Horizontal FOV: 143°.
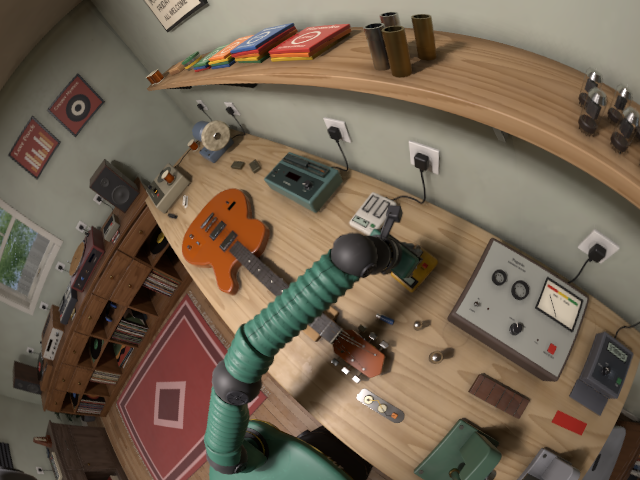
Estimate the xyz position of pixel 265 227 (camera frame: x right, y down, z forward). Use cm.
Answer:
(-18.1, -4.1, 83.8)

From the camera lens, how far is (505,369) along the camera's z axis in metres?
0.44

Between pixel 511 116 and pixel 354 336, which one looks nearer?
pixel 511 116

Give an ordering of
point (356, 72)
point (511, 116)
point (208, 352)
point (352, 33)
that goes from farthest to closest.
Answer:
point (208, 352) → point (352, 33) → point (356, 72) → point (511, 116)

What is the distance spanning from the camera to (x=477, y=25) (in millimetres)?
231

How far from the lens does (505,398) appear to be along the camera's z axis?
1.306ft

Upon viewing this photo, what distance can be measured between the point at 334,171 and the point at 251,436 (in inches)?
33.49

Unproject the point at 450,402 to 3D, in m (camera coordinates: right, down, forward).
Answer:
(0.303, 0.377, 0.459)

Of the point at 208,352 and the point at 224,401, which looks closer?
the point at 224,401

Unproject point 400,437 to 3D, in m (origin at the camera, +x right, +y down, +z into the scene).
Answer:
(0.189, 0.465, 0.458)

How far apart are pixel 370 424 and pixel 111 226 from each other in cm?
193.1

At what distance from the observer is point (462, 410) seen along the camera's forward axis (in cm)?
43.9

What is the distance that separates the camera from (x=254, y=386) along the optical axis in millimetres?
383

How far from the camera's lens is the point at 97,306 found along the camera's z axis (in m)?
1.42

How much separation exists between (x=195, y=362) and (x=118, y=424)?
158.7cm

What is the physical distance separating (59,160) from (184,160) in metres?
1.16

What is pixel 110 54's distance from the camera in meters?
1.07

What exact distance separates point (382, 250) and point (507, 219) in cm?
39.8

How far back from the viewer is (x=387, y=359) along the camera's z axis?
0.56 meters

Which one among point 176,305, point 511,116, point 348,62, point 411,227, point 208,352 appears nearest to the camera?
point 511,116

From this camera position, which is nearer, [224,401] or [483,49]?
[483,49]

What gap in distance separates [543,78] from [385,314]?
589 mm

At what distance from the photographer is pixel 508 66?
201mm
